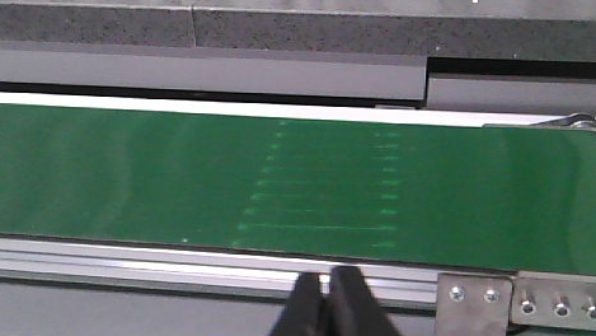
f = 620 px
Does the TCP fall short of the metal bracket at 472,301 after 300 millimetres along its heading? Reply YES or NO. NO
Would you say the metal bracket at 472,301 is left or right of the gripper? right
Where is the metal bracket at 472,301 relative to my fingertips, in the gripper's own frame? right by 66 millimetres / down by 101 millimetres / forward by 154 millimetres
